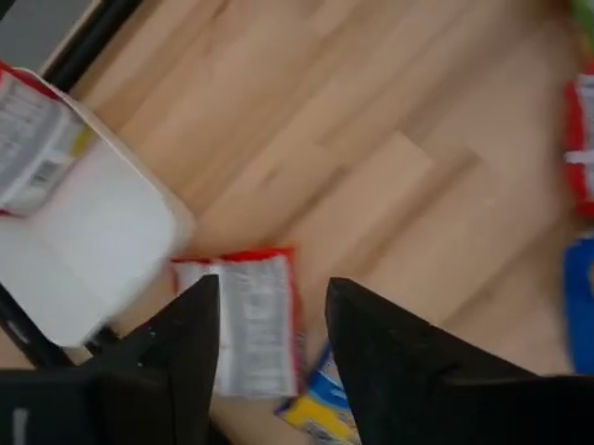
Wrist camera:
If the white bin at (x=74, y=258) were picked up and set down at the red-edged packet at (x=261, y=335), it would have traveled across the image to the right.
Looking at the image, the red-edged packet is positioned relative to the white bin at (x=74, y=258) in this vertical direction: down.
